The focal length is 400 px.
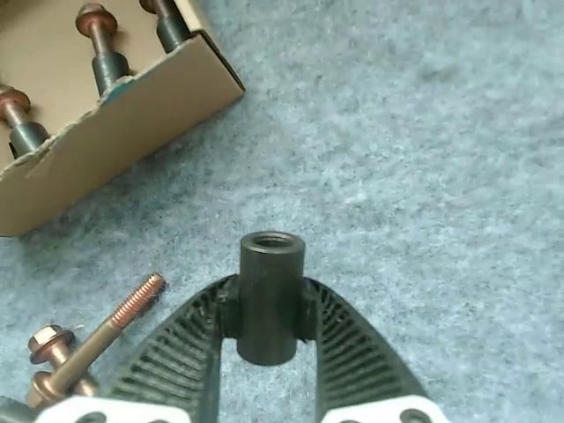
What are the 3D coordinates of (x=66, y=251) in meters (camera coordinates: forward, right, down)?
(0.210, -0.119, 0.021)

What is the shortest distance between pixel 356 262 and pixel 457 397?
6.3 centimetres

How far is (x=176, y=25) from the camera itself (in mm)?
199

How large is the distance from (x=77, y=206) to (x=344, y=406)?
189mm

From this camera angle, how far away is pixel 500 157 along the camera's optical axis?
0.539ft

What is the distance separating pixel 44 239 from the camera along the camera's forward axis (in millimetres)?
215

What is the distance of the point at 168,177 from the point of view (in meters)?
0.203

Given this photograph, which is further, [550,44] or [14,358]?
[14,358]

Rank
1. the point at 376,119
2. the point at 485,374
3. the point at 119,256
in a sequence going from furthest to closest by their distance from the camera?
the point at 119,256 > the point at 376,119 > the point at 485,374

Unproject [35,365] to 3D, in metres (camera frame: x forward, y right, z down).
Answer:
(0.203, -0.131, 0.078)

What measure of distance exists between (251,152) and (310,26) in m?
0.070

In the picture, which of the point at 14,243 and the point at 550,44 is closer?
the point at 550,44

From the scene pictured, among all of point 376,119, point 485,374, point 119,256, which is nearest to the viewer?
point 485,374

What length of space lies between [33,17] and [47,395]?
0.221m

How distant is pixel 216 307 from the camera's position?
0.349 ft

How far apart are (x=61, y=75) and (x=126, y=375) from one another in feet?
0.697

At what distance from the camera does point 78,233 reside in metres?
0.211

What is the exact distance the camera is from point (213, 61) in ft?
0.553

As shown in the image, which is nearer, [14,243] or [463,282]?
[463,282]

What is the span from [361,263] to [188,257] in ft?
0.272

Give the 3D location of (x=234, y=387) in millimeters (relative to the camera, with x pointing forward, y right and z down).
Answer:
(175, -25, 77)

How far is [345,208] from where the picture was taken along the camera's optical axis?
6.95 inches

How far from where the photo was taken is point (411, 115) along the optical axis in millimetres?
176
